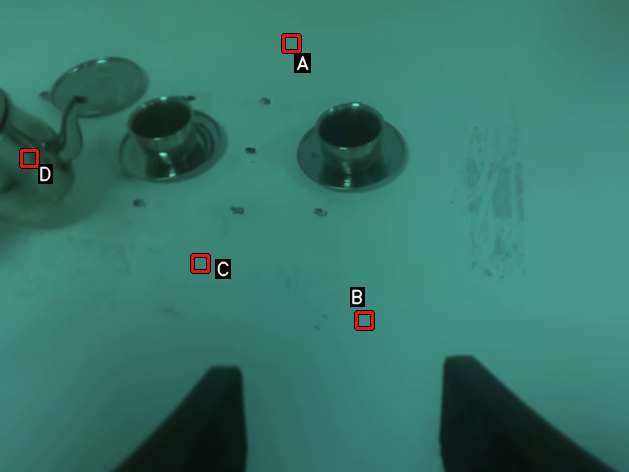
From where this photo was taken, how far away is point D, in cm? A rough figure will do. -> 44cm.
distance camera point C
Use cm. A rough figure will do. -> 47cm.
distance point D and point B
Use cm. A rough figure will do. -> 27cm.
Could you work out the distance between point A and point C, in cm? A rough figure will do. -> 31cm.
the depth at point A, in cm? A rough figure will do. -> 66cm.
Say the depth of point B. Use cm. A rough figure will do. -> 42cm.
